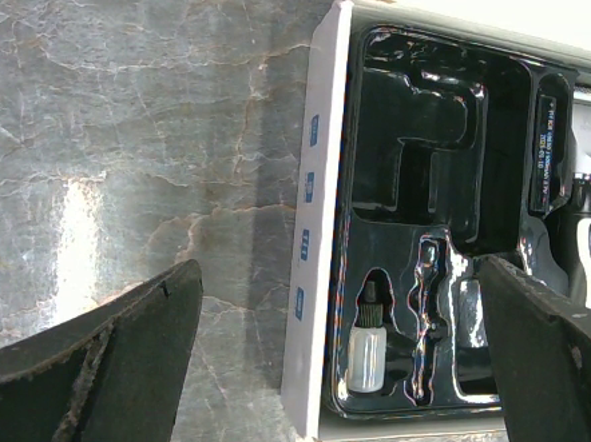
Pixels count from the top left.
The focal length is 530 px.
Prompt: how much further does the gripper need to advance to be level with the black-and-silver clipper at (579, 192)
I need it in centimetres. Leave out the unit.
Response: 11.9

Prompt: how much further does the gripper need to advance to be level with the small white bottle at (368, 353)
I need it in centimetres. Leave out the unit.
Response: 2.7

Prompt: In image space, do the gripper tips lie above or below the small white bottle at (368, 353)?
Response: above

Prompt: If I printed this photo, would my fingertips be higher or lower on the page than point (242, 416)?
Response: higher

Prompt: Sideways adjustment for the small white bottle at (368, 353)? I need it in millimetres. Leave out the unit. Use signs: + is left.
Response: -13

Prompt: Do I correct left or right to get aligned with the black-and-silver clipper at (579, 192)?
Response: right

